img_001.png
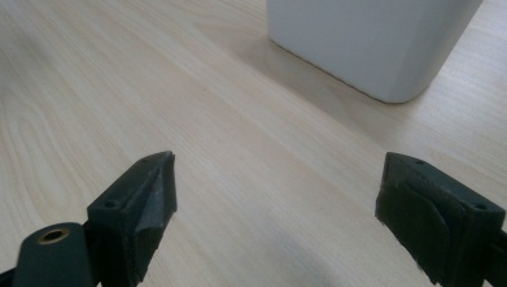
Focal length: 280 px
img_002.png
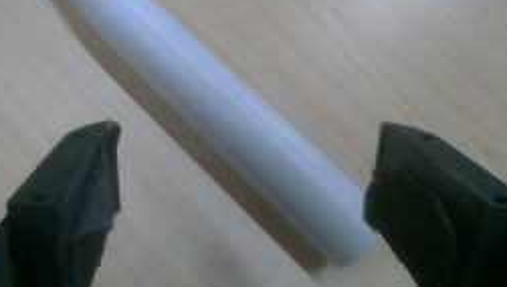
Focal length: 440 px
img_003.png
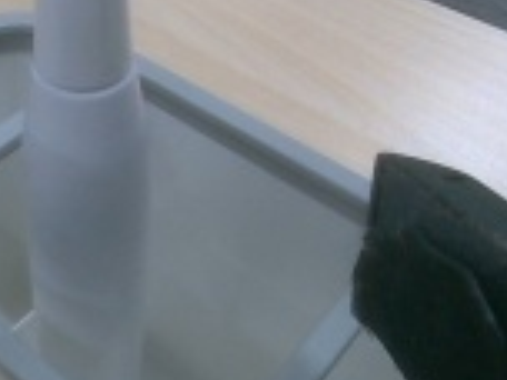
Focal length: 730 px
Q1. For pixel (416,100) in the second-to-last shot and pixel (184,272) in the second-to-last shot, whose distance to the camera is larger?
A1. pixel (416,100) in the second-to-last shot

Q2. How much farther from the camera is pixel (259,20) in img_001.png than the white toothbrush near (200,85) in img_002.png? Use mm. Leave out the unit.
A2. 134

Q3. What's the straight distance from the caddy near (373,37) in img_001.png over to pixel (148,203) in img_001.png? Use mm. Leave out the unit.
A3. 173

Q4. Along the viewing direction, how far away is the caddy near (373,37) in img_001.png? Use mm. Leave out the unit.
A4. 183

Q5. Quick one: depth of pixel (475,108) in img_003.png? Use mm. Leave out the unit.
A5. 361

